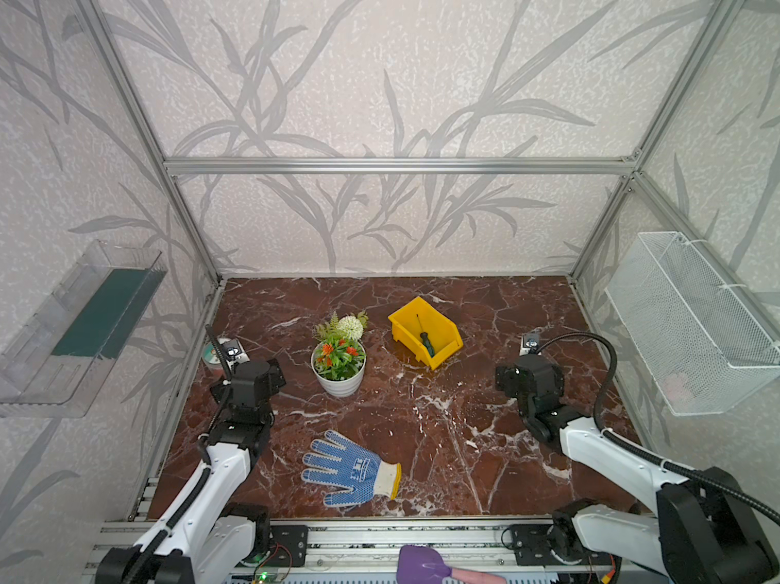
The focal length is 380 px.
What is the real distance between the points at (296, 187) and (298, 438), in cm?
65.3
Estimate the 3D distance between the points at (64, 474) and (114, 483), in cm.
14.5
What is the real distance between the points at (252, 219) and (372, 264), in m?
0.394
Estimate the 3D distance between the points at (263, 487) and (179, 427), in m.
0.269
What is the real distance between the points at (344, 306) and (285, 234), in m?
0.283
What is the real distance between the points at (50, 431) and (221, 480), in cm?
38.3
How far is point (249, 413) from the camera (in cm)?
64.2
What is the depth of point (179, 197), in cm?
101.6
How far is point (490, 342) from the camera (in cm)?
107.6
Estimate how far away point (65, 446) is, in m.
0.695
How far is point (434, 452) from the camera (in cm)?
87.9
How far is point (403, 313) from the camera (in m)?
1.054
